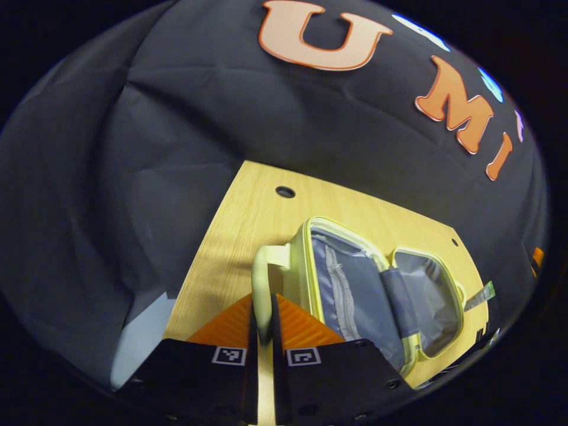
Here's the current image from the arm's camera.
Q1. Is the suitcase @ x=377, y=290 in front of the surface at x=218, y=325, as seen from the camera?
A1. No.

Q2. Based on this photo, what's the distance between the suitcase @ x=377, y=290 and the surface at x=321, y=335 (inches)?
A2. 6.7 in.

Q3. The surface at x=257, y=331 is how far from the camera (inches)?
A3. 3.0 in.

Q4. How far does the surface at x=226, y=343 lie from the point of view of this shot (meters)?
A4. 0.060 m.

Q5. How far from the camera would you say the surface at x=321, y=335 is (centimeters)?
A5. 7.1 cm.

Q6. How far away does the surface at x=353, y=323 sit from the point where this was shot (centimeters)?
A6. 15.5 cm.

